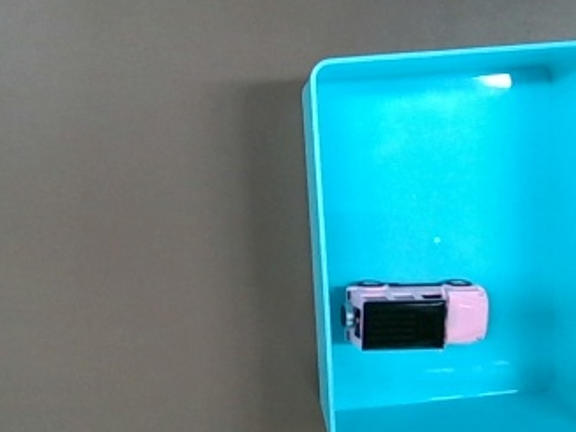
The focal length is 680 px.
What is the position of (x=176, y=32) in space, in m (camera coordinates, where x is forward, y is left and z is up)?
(0.573, 0.095, 0.156)

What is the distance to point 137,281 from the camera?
594mm

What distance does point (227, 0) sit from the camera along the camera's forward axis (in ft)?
1.89

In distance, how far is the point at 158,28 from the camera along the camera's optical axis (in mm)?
571

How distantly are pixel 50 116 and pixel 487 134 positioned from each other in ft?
1.25

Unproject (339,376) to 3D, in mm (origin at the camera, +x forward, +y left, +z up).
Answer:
(627, -46, -147)

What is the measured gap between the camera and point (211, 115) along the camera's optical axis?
0.59 m

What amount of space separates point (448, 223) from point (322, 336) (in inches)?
6.40

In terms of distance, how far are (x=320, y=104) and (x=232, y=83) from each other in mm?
78

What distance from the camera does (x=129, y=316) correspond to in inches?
23.48

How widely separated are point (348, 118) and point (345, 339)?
19.8cm

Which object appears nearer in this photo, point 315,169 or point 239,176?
point 315,169

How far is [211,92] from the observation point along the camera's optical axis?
22.96 inches

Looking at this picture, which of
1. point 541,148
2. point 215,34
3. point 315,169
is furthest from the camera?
point 541,148

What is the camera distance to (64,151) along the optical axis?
572mm

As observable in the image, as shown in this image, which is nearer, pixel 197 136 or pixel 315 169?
pixel 315 169

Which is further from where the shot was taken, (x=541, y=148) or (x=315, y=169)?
(x=541, y=148)

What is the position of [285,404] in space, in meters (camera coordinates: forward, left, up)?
(0.626, 0.003, -0.173)

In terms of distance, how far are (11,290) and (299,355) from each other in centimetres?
26.4

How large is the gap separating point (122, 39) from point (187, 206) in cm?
15.3

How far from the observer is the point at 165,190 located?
588mm

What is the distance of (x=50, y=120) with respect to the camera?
567 mm

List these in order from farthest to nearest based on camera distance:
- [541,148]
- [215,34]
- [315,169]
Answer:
1. [541,148]
2. [215,34]
3. [315,169]
